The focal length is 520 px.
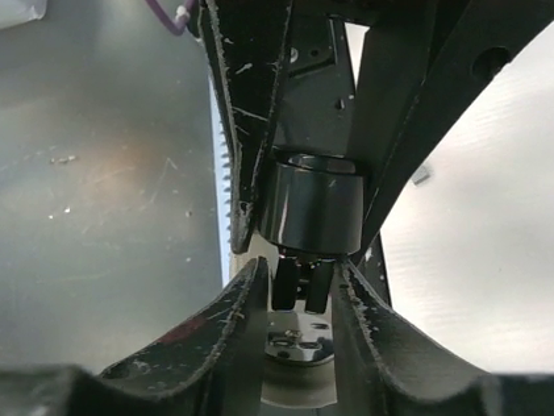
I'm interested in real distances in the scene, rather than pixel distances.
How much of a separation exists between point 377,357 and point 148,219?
40.2cm

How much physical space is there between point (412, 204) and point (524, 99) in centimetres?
11.0

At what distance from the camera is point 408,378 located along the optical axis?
0.07 metres

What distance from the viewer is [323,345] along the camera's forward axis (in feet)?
0.46

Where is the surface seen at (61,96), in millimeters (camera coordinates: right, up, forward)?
(-221, 115, 543)

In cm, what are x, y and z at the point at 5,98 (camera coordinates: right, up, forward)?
(-29.4, 12.0, 57.7)

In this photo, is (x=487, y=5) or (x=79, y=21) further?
(x=79, y=21)

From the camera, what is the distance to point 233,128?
0.13 m

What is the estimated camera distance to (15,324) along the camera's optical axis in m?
0.49

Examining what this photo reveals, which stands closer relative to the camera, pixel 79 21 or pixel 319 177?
pixel 319 177

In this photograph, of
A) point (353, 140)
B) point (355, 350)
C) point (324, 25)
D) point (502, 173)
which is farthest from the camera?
point (324, 25)

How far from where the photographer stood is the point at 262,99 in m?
0.12

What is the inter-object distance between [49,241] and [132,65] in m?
0.19

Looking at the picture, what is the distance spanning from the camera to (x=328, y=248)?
12.9cm

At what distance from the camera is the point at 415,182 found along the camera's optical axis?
0.37 m

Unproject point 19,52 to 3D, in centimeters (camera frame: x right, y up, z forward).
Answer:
(-28.6, 17.4, 58.8)

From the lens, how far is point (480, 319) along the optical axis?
33.4 cm

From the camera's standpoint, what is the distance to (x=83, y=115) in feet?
1.72

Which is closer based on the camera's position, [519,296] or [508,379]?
[508,379]

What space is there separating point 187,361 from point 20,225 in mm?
500

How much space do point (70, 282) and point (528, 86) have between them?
415 mm

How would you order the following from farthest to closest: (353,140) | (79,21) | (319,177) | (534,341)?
(79,21) → (534,341) → (353,140) → (319,177)

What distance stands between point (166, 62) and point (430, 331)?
342mm
